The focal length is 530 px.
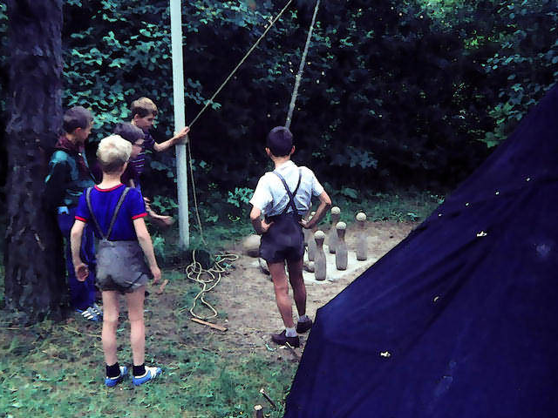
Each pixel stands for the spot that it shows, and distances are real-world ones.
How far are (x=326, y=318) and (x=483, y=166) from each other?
118 centimetres

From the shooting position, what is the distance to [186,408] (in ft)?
11.8

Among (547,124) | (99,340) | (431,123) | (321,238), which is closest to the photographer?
(547,124)

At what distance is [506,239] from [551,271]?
8.8 inches

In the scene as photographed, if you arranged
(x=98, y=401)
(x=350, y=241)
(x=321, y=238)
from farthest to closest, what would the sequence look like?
(x=350, y=241) > (x=321, y=238) > (x=98, y=401)

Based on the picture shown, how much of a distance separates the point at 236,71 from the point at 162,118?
162cm

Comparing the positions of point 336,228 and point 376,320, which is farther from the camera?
point 336,228

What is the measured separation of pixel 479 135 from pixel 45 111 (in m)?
8.38

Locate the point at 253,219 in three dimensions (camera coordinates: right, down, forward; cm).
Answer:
(-20, 8, 401)

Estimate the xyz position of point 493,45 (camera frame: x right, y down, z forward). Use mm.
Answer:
(4080, -3105, 10122)

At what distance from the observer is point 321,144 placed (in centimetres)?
1011

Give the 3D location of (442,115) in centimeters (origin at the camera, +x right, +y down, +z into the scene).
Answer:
(316, -181, 1027)

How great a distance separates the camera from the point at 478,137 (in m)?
10.5

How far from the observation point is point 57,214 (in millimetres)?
4685

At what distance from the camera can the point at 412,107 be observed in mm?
10340

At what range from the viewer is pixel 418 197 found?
10287 millimetres

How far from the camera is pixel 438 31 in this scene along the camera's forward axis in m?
10.1

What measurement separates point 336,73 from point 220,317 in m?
6.16

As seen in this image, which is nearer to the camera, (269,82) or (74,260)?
(74,260)

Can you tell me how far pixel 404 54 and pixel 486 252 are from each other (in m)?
8.64

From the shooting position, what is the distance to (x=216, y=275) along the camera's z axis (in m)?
6.31

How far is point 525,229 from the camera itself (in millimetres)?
2236

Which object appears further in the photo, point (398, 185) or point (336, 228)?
point (398, 185)
